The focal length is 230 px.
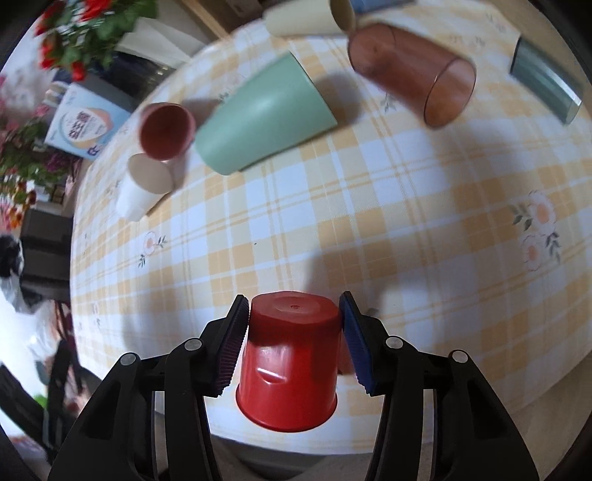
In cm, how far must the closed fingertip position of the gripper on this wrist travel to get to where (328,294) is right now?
3.8

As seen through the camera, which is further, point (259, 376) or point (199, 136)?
point (199, 136)

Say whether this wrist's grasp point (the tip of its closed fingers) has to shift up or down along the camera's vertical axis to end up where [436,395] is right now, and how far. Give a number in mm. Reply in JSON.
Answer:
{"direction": "down", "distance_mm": 18}

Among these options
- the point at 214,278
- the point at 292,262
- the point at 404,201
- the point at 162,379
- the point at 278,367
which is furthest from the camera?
the point at 214,278

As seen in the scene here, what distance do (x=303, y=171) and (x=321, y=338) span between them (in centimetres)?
13.2

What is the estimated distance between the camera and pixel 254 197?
0.639 ft

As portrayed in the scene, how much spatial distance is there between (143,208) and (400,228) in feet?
0.866

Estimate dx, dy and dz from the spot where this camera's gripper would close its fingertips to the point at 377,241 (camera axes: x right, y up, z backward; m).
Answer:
(0.058, 0.040, -0.022)

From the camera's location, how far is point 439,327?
125 millimetres

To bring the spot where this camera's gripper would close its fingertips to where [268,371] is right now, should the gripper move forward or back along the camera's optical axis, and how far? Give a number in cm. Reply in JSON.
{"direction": "back", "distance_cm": 3.3}

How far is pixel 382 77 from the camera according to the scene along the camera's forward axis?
5.18 inches

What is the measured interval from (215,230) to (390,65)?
0.205 m

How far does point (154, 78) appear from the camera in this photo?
44.6 cm

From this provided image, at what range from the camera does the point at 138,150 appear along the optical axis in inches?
12.29

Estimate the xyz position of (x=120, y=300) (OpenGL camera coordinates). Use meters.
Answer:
(-0.261, -0.083, -0.268)

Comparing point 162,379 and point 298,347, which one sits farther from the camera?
point 298,347

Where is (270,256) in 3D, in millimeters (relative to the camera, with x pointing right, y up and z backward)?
(-17, -9, -180)

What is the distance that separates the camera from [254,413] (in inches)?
3.62

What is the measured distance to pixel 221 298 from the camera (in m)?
0.192

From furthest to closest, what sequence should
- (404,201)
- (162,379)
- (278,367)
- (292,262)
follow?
(292,262), (404,201), (278,367), (162,379)

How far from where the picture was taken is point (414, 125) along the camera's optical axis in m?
0.150

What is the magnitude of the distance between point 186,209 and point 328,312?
0.192 metres

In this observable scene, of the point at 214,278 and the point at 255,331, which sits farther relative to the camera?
the point at 214,278

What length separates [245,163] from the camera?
7.11 inches

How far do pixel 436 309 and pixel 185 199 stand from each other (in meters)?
0.256

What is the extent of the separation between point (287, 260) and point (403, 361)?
0.396 feet

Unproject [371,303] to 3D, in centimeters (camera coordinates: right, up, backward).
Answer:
(5.4, -4.0, -14.7)
